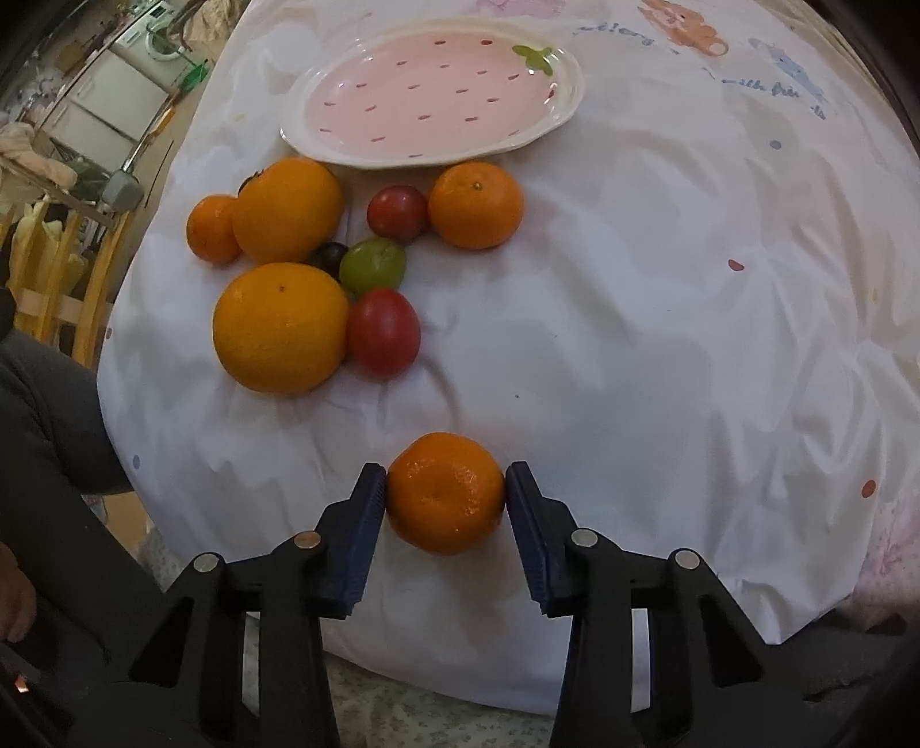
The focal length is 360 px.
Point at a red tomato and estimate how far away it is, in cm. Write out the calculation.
Location: (384, 334)
Opposite edges: (355, 305), (412, 362)
Apparent size = sqrt((412 - 355)^2 + (362 - 305)^2) = 81 px
Actual size ≈ 3.4 cm
Depth = focal length * actual size / apparent size = 360 * 3.4 / 81 = 15.1 cm
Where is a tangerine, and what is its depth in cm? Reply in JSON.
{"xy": [445, 487], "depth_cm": 10.9}
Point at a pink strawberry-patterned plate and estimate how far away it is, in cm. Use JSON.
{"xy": [452, 89], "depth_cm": 18.6}
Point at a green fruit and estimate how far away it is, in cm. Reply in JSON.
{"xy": [375, 263], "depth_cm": 15.2}
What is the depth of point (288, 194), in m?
0.14
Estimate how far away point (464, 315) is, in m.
0.15
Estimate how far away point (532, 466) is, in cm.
12.9
